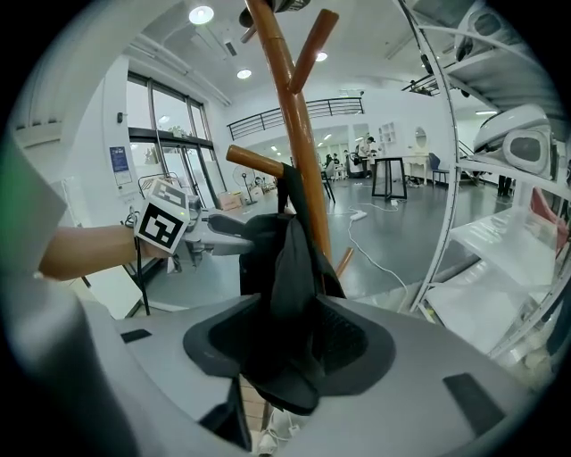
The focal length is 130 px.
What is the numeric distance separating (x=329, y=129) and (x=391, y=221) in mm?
5225

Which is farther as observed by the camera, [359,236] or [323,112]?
[323,112]

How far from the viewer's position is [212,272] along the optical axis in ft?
4.435

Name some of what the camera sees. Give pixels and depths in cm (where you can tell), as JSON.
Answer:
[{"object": "bag", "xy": [285, 259]}, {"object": "rack pole", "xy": [294, 117], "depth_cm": 12.8}]

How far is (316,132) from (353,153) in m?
1.761

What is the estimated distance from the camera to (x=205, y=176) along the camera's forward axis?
3.740m

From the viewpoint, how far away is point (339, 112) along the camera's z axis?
4.348 meters

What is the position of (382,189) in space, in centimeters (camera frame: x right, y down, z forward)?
(197.5, -83.5, 244.7)

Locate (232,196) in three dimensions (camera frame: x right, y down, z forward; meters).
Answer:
(-1.873, -1.074, 4.203)

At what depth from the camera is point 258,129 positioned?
447.8cm

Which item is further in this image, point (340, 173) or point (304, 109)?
point (340, 173)

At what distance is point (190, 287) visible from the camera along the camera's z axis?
116.1cm

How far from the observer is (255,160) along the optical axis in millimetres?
123

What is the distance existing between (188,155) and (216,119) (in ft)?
7.651

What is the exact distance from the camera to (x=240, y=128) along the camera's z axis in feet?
14.493

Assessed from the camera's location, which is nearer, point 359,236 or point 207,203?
point 359,236

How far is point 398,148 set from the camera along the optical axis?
122.47 inches

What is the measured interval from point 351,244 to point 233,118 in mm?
6185
